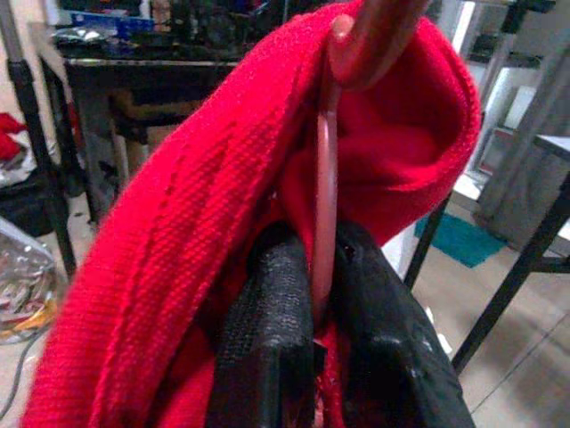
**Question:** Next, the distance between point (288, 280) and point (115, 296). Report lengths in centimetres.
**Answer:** Estimated: 3.2 centimeters.

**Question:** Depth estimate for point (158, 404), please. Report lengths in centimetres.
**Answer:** 7.3 centimeters.

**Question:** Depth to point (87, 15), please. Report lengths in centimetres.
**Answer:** It's about 113.9 centimeters away.

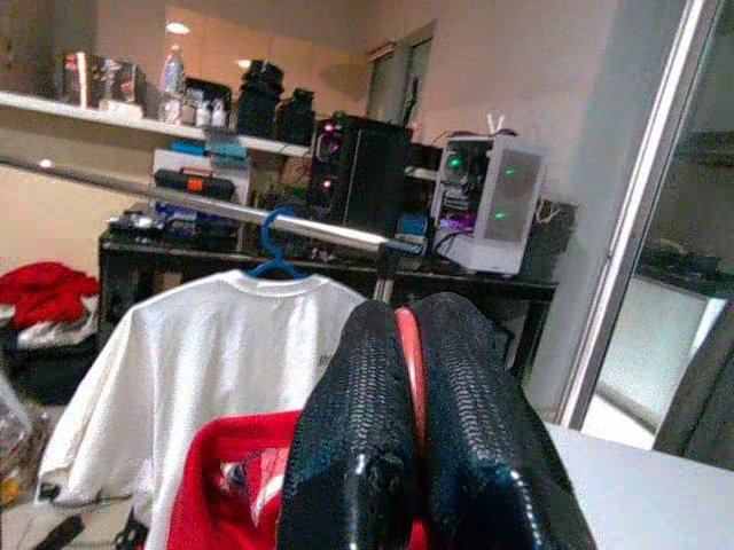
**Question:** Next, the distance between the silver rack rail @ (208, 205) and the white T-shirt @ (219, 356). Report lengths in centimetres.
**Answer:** Estimated: 20.8 centimeters.

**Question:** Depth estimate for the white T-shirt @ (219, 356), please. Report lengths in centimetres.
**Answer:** 60.9 centimeters.

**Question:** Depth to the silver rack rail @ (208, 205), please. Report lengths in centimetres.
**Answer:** It's about 63.6 centimeters away.

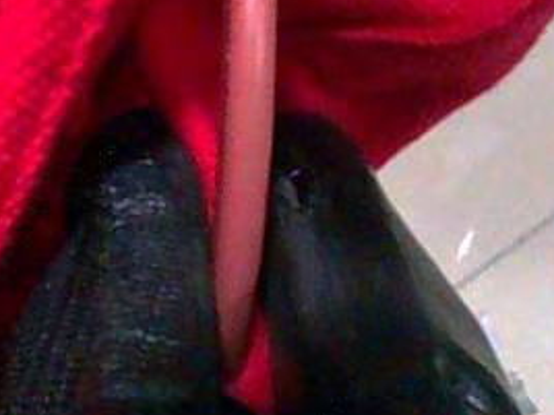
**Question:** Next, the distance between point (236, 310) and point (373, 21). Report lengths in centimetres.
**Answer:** Estimated: 3.3 centimeters.

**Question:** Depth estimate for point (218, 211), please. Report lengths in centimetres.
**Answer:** 7.3 centimeters.

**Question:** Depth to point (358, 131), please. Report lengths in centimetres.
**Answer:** It's about 10.2 centimeters away.

